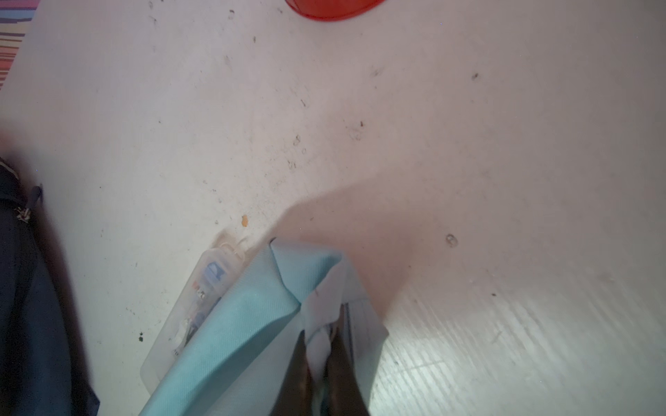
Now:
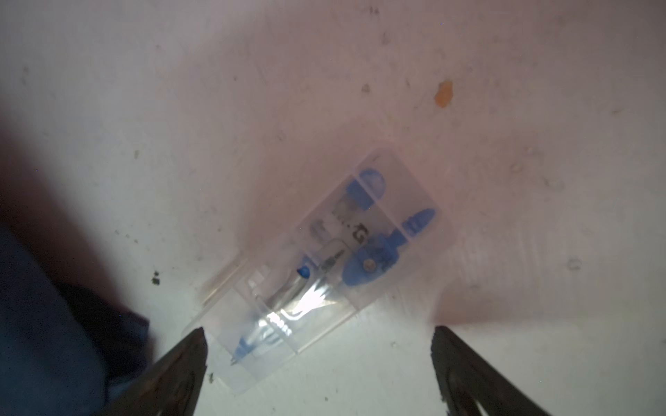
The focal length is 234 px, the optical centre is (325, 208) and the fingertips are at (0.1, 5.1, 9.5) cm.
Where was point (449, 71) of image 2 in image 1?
[244, 210]
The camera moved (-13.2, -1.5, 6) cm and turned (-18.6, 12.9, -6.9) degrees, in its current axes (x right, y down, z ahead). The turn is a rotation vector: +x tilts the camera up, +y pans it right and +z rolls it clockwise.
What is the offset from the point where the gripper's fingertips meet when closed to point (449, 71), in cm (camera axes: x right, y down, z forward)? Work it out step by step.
In image 1: (244, 210)
Lens distortion: small
With the camera's turn undone = (244, 210) rotated by (18.6, -12.9, 6.9) degrees = (176, 111)
Parallax in x = 176 - 449 = -273 px
Pixels from centre = 176 - 325 = -149 px
Depth = (focal length * move right - pixels from centre * move ahead) / parallax = (234 * (-13.2) - (-149) * 6) / (-273) = (-3088.8 - (-894)) / (-273) = -2194.8 / (-273) = 8.0 cm
Right of the camera ~ 4.3 cm
Down from the camera ~ -4.4 cm
Offset = (right, down, depth) - fingertips = (4.3, -4.4, 8.0) - (0.1, 5.1, 9.5) = (4.2, -9.5, -1.5) cm
Is that point where the fingertips would close? no
